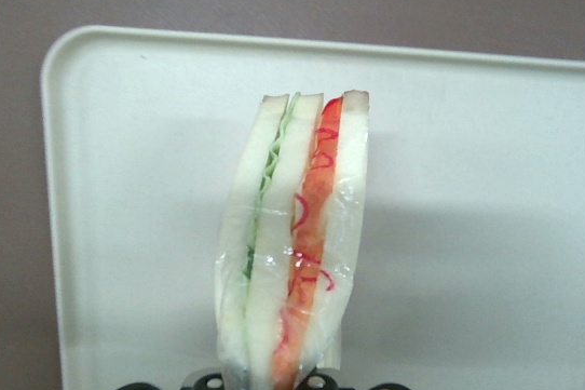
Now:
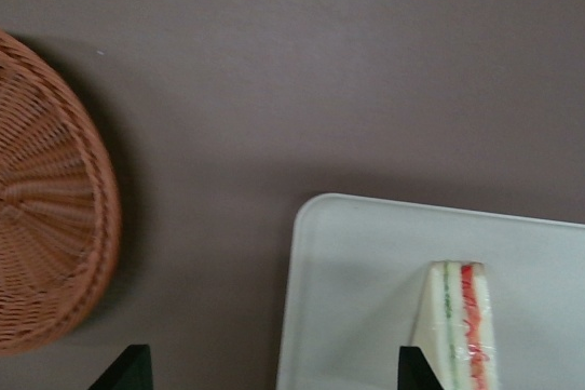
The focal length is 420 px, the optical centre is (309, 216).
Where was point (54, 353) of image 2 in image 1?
out of view
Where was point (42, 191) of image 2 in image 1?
out of view
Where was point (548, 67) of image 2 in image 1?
out of view
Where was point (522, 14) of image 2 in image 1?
out of view
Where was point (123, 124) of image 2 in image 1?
out of view
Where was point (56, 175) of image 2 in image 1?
out of view
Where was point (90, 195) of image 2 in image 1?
out of view
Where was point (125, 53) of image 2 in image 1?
out of view
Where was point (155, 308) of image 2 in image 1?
out of view
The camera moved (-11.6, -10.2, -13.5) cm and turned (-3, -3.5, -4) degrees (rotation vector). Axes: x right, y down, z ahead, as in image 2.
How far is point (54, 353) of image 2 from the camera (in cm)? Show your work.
Same point in image 1: out of view, so can't triangulate
Estimated depth: about 43.7 cm
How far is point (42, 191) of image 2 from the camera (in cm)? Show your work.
Same point in image 1: out of view, so can't triangulate
Estimated depth: about 37.6 cm
